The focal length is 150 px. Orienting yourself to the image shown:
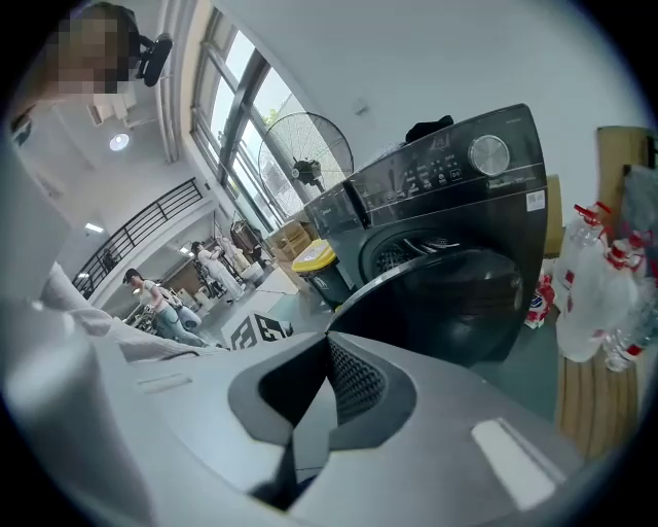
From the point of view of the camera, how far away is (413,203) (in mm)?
287

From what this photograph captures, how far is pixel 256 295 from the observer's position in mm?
2686

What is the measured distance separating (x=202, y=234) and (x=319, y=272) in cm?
673.3

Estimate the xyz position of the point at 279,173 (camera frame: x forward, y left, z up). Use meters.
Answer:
(2.094, 0.738, 1.257)

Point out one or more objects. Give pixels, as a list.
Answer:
- door (451, 300)

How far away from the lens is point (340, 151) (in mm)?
926

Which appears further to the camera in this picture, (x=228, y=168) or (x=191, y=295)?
(x=191, y=295)

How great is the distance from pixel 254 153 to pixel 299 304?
2.466m

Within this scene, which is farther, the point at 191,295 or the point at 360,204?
the point at 191,295

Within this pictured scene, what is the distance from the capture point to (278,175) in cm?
214.3

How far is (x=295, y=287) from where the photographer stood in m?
2.076

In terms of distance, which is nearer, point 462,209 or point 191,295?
point 462,209

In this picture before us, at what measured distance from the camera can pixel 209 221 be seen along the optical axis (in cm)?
506.3

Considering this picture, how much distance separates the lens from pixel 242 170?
2639mm

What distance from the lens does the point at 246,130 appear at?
1877mm

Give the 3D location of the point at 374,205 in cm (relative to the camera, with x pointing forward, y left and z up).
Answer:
(34.8, -10.8, 12.4)

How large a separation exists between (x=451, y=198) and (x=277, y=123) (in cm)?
118.0

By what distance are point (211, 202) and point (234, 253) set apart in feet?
8.048
